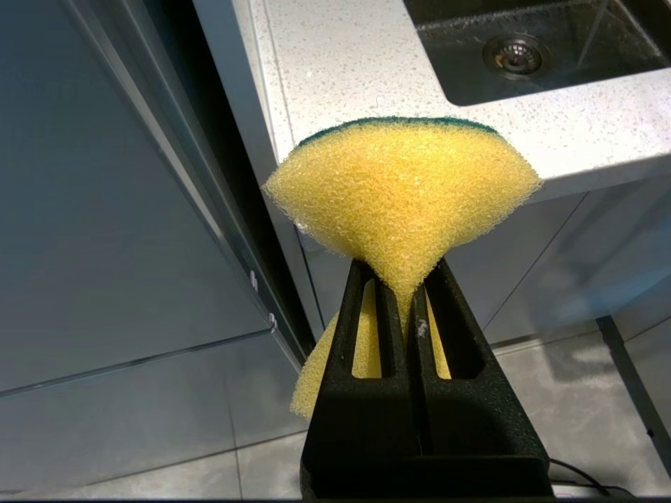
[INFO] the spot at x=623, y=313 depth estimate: 1016 millimetres
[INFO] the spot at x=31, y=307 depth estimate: 274 millimetres
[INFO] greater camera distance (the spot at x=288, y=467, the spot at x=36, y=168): The spot at x=288, y=467
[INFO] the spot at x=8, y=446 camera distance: 546 millimetres
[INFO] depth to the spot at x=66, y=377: 392 millimetres
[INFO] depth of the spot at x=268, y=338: 415 millimetres
